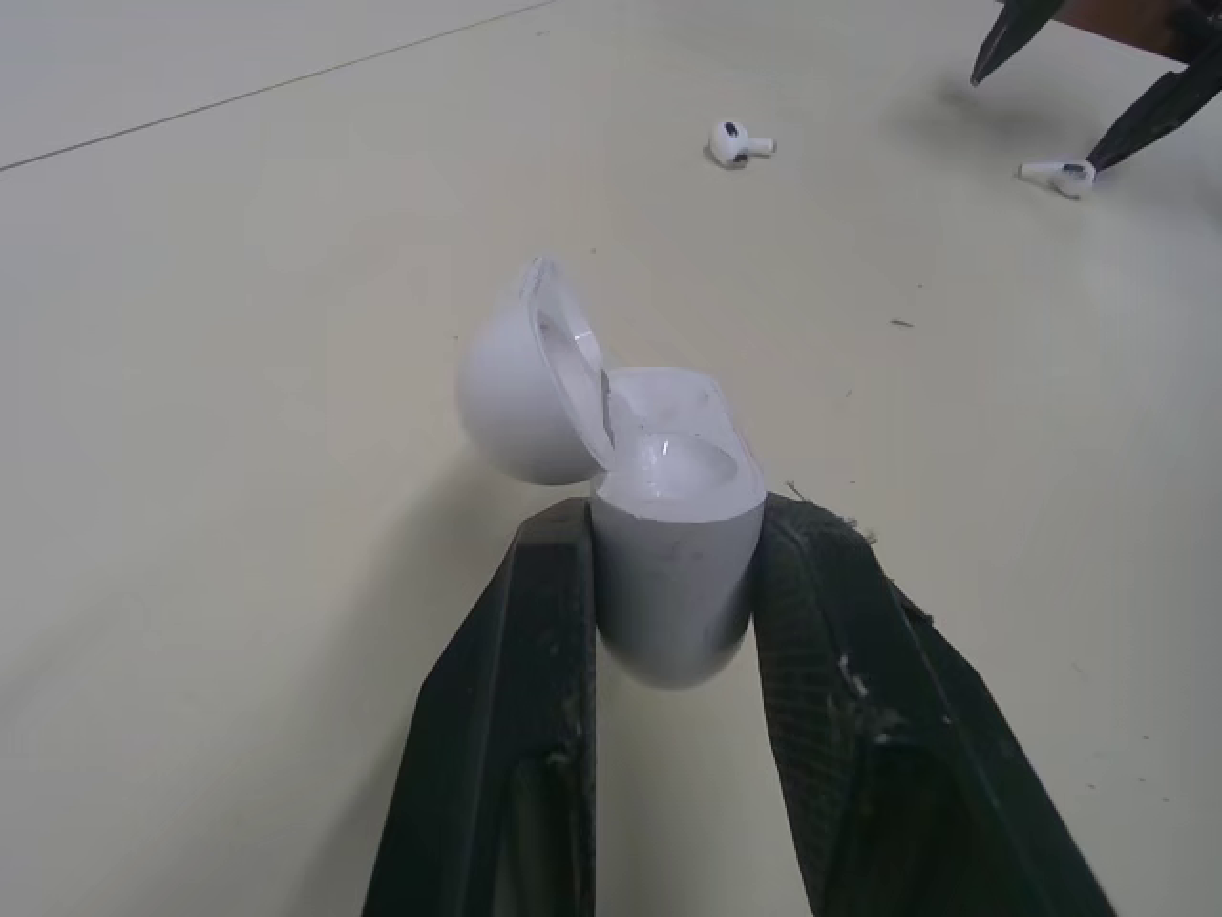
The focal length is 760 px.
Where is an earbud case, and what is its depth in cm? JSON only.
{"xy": [659, 499], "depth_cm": 8.1}
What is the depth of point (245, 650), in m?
0.128
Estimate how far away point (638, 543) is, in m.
0.080
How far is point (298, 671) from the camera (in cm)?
12.7
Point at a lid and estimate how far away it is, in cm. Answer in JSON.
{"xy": [518, 394], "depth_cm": 8.6}
